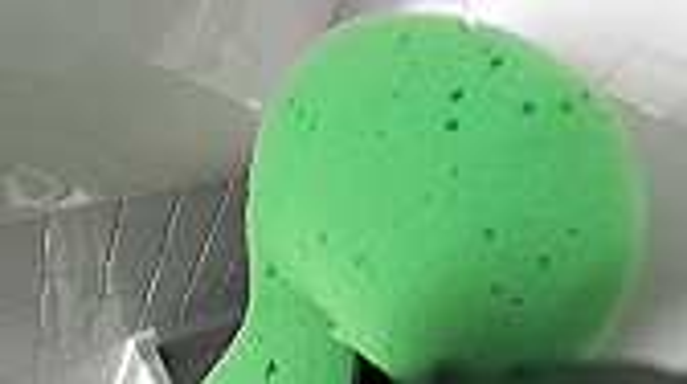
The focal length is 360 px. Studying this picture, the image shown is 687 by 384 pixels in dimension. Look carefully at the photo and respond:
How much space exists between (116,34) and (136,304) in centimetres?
61.6

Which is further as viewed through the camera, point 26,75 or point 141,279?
point 141,279

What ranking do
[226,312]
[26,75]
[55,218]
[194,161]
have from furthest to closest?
[226,312], [55,218], [194,161], [26,75]

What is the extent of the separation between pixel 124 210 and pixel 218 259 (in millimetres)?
248

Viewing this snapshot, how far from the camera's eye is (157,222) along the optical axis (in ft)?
1.861

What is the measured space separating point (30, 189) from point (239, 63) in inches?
6.51

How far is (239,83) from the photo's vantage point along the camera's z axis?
10.15 inches

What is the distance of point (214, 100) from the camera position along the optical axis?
256 millimetres

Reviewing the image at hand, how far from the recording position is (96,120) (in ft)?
0.728

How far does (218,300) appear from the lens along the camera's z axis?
2.743 ft

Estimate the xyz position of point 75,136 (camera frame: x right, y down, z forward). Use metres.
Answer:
(-0.162, -0.037, 0.223)

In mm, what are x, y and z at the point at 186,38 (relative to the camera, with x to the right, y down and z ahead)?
(-90, -95, 217)

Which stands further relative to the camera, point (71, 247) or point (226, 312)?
point (226, 312)

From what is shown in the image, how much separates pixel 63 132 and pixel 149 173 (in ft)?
0.234

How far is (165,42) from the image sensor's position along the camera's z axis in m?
0.212

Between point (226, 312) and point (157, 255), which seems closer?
point (157, 255)

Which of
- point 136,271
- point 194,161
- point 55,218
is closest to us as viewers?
point 194,161

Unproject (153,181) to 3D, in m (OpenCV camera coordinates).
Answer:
(-0.149, -0.011, 0.294)

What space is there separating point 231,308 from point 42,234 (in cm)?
50.2

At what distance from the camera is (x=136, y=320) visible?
2.316ft

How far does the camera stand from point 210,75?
0.793 ft

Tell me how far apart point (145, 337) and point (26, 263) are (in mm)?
345

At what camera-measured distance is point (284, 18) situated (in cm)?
24.4
